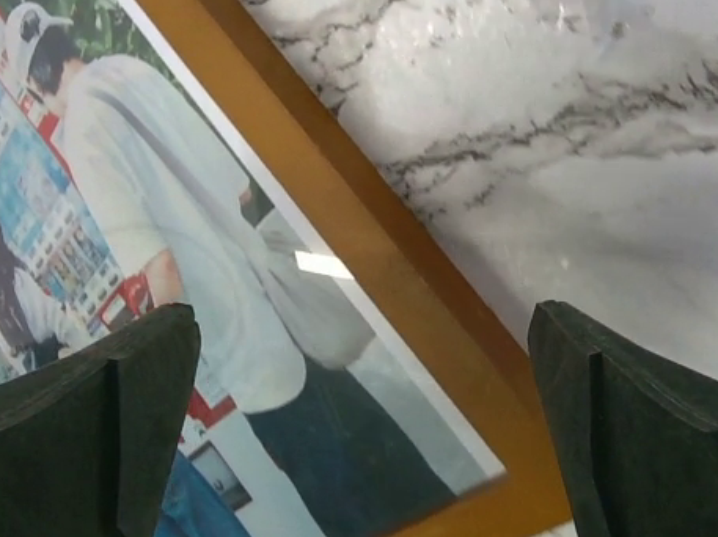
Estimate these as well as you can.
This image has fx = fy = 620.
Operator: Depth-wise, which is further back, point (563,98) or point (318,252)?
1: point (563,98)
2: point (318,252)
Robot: 2
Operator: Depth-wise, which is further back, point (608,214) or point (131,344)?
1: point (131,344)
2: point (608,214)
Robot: 2
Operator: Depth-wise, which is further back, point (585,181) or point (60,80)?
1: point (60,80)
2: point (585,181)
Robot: 1
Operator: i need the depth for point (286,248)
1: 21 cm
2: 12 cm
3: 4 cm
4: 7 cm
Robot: 1
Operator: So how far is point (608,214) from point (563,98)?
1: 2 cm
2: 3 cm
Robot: 2
